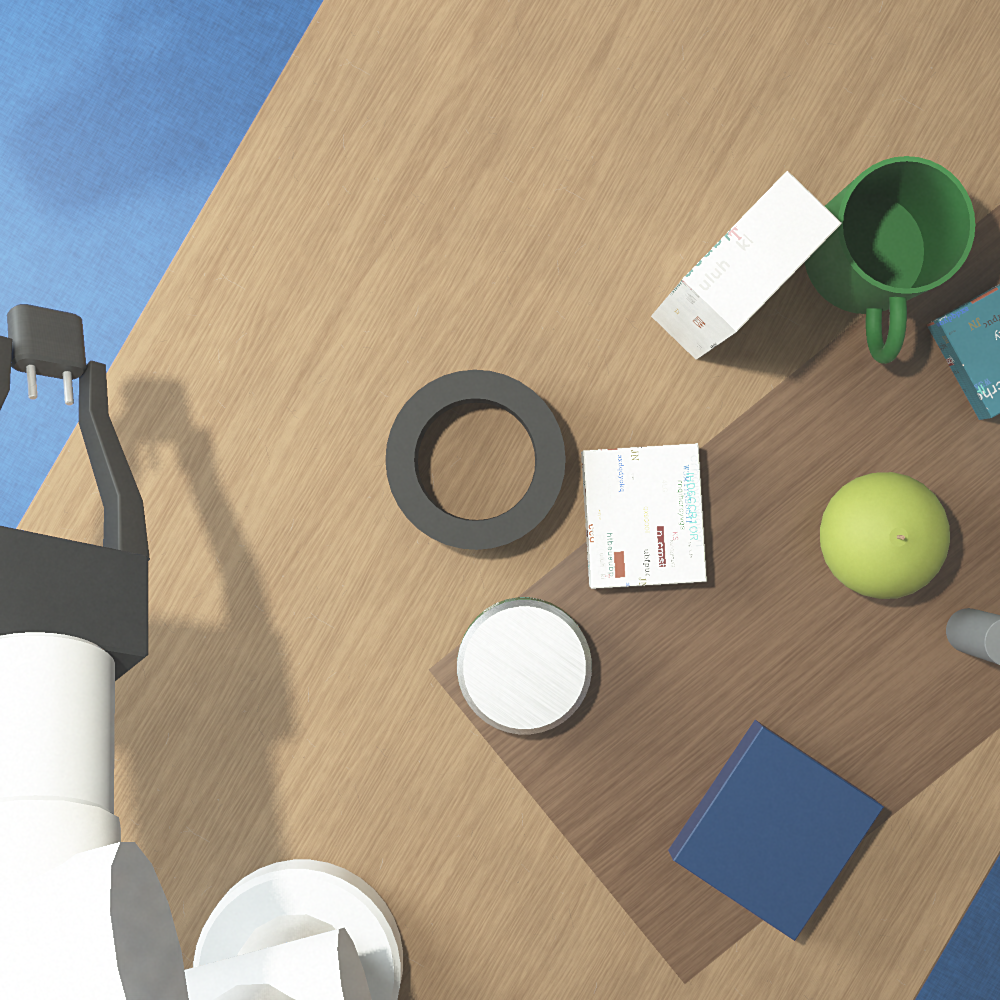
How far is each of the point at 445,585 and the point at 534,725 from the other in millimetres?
109

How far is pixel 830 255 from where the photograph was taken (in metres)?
0.987

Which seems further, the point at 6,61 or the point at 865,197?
the point at 6,61

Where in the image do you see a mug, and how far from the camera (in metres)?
[892,244], 1.059 metres

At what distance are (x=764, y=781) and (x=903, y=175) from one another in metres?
0.384

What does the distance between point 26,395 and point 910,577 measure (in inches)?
47.47

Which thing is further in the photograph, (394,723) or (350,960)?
(394,723)

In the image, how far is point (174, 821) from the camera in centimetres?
106.5

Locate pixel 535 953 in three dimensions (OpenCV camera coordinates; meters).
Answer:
(0.023, 0.294, 1.065)

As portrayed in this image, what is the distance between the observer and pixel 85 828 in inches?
26.94

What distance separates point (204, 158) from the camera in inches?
74.35

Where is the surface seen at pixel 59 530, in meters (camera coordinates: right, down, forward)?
(-0.286, 0.020, 1.064)

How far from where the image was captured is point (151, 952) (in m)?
0.679

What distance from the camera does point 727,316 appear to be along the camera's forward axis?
87.9 cm

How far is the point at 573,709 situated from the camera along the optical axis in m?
1.031

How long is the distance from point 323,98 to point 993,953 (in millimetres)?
1329

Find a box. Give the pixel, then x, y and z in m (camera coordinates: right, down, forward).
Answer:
(746, 267), at (0.132, -0.125, 0.879)

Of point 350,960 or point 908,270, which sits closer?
point 350,960

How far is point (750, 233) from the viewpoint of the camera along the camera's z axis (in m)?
0.879
